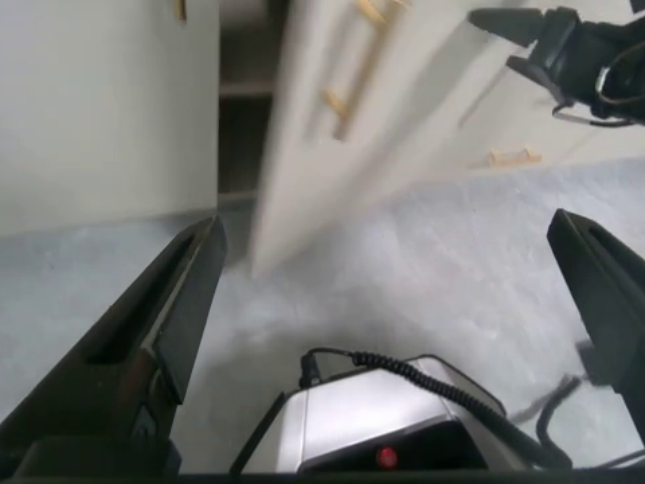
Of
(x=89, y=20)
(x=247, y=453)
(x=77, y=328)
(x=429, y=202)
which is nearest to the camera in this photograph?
(x=89, y=20)

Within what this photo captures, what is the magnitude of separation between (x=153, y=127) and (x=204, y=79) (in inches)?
4.01

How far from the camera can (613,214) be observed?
3.925 ft

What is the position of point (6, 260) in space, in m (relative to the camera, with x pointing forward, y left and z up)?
(0.786, 0.541, -0.031)

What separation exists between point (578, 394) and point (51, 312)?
42.95 inches

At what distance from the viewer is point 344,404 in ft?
1.994

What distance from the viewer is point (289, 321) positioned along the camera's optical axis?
874 millimetres

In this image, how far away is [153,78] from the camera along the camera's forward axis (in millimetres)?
474

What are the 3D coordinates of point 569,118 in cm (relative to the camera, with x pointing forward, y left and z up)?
(81.9, -47.8, 23.9)

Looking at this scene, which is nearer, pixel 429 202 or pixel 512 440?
pixel 512 440

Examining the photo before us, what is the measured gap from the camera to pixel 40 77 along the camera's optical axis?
1.442 ft

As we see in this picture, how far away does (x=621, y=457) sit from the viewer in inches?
36.50

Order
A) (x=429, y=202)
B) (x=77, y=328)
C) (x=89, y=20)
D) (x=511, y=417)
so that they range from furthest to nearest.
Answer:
1. (x=429, y=202)
2. (x=511, y=417)
3. (x=77, y=328)
4. (x=89, y=20)

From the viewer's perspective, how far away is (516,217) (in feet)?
3.650

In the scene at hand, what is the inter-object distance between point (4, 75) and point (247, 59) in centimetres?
23.4

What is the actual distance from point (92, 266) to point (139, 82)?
0.459m

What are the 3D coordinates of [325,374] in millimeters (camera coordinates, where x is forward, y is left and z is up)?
(641, -4, -194)

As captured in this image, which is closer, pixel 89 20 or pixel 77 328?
pixel 89 20

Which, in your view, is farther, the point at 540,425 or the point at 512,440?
the point at 540,425

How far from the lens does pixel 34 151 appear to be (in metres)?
0.537

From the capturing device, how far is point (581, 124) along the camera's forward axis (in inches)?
33.74

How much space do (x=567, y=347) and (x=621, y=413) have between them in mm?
192

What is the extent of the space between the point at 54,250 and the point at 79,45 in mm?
510
